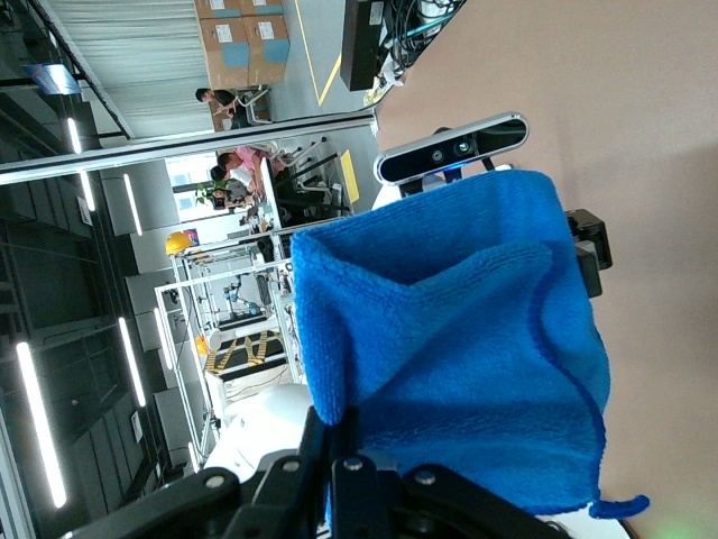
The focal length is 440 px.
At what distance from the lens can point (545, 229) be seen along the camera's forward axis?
0.152 m

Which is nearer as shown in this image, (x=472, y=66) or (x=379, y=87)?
(x=472, y=66)

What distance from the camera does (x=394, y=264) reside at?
148 mm

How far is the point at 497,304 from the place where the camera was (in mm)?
149

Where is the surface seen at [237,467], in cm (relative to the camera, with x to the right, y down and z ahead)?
(-11.0, 17.3, 38.1)

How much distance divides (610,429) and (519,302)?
27.82 inches

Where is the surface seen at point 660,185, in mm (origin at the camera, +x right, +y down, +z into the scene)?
(374, -107, 539)

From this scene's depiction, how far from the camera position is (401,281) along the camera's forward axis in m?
0.149

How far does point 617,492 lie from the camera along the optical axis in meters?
0.722

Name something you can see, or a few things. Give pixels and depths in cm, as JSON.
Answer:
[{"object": "towel", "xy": [471, 338], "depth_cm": 15.0}]

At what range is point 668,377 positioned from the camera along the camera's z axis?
58.8 centimetres

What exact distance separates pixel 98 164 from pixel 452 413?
4.097 ft

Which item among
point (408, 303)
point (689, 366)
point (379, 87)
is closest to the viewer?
point (408, 303)

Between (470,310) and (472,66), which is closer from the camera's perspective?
(470,310)

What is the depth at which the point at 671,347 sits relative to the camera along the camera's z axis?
57.3 centimetres

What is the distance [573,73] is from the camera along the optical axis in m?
0.623

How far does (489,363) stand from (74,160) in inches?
49.72

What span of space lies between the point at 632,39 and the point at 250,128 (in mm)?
994
